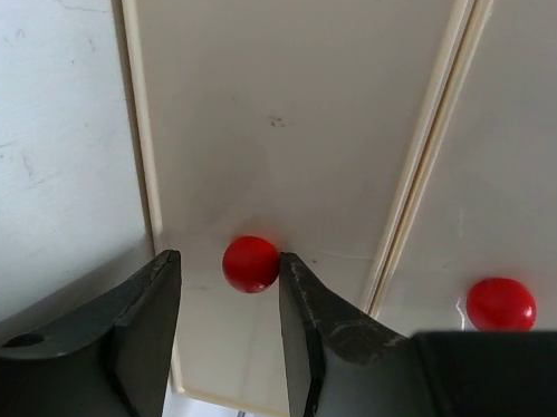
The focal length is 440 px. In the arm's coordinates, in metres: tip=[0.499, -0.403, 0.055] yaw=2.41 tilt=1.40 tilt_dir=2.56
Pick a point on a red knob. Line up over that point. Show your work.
Red knob: at (250, 260)
Going straight down, the gripper lands at: (228, 260)
Gap right in the image ~ -0.008 m (as if seen from straight overhead; perspective puts the point's pixel right of the landing spot)
Gap up in the image ~ 0.010 m
Image right, in the arm's axes = (cos(yaw), sin(yaw)) = (cos(2.41), sin(2.41)) = (-0.744, 0.668)
Image up, in the arm's axes = (-sin(yaw), cos(yaw)) = (-0.668, -0.744)
Move = gap right * image right + gap up * image up = -0.008 * (-0.744, 0.668) + 0.010 * (-0.668, -0.744) = (-0.001, -0.013) m
New position = tip + move = (0.499, -0.403) + (-0.001, -0.013) = (0.498, -0.416) m
Distance to move = sqrt((-0.001)**2 + (-0.013)**2) = 0.013 m
Lined up before the move (within 0.02 m)? 0.013 < 0.02, so yes
